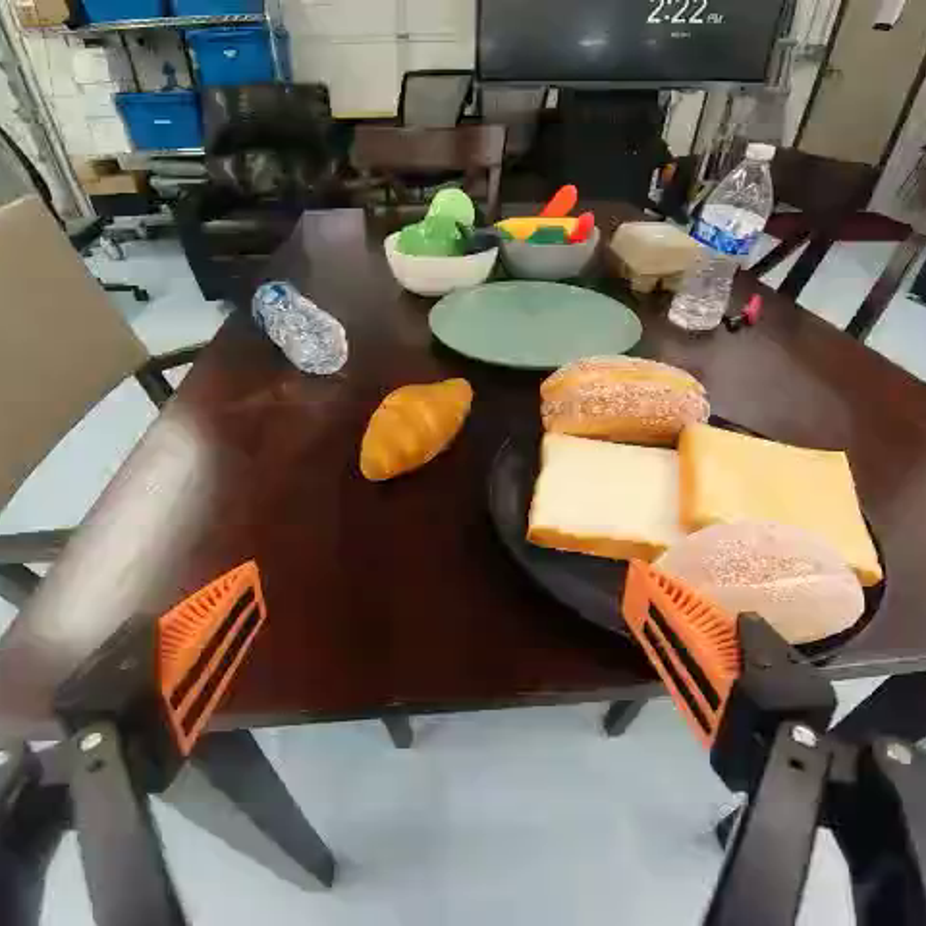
As the crow flies, the golden-brown croissant seen at (x=415, y=427) to the bare green plate seen at (x=537, y=325) is 294 mm.
The span of the golden-brown croissant seen at (x=415, y=427) from edge to edge is 64 mm.
Measured from the camera, the closer of the golden-brown croissant seen at (x=415, y=427) and the black plate seen at (x=525, y=548) is the black plate.
